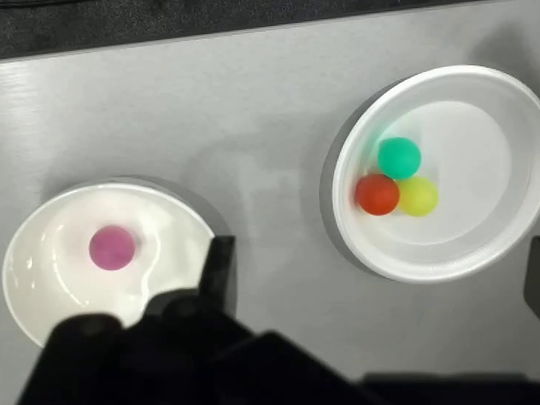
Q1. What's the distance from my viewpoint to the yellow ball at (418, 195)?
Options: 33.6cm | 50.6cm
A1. 50.6cm

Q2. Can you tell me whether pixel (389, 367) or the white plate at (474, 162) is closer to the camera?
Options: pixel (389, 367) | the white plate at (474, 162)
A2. the white plate at (474, 162)

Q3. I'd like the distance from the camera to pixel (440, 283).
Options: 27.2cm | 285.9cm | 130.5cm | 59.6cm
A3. 59.6cm

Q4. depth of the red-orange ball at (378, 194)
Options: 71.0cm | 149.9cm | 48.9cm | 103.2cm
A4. 48.9cm

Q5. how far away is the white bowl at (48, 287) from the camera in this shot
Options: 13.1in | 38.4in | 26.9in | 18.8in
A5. 18.8in

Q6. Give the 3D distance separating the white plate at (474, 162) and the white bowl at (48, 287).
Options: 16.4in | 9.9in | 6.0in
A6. 16.4in

